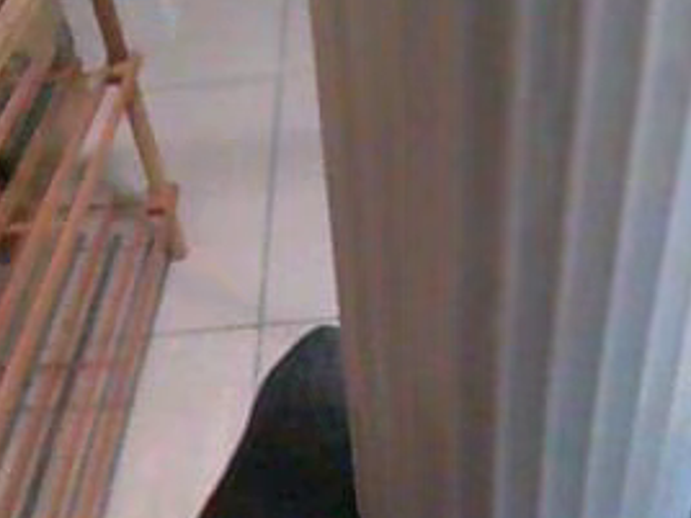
1. what is distance of point <161, 338> to the camera
In millimeters, please.
Around 1145 mm.
2. Where along the depth axis is point <130, 349>, counting from the camera? In millimeters, please.
Around 1119 mm.
3. From the camera's point of view, which is nearer: point <346, 506> or point <153, 475>?
Point <346, 506>.
4. Let me check the distance from point <346, 506> to point <153, 475>. In millimeters, please.
Around 976 mm.
